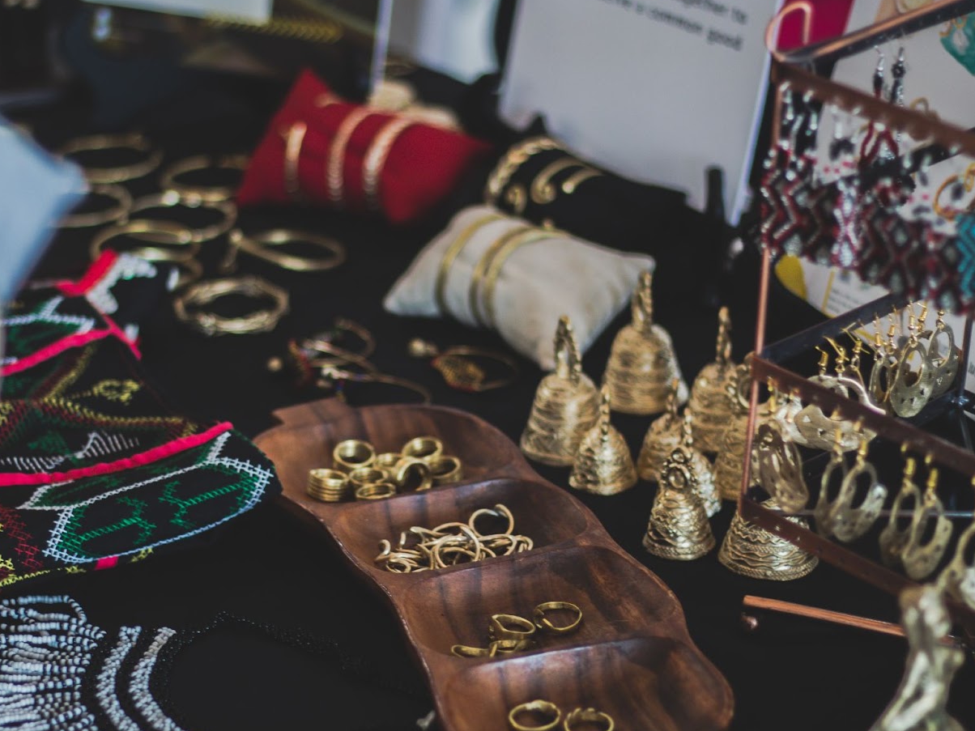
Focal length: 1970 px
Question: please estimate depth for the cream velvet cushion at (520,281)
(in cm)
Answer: 112.1 cm.

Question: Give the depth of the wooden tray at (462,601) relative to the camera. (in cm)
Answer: 90.3 cm.

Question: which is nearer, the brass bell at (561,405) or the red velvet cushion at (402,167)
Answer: The brass bell.

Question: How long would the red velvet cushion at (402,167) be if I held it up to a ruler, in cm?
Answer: 14.2 cm.

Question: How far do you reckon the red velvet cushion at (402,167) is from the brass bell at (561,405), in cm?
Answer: 30.1 cm.

